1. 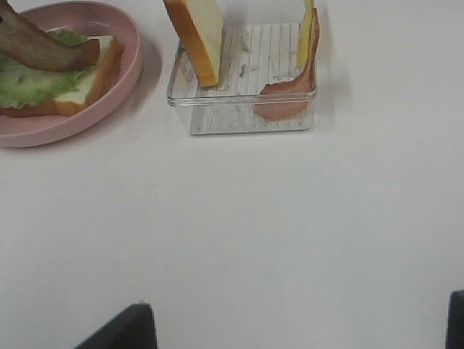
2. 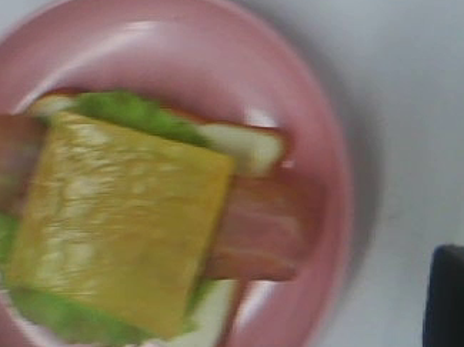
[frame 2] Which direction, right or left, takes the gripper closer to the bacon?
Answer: Left.
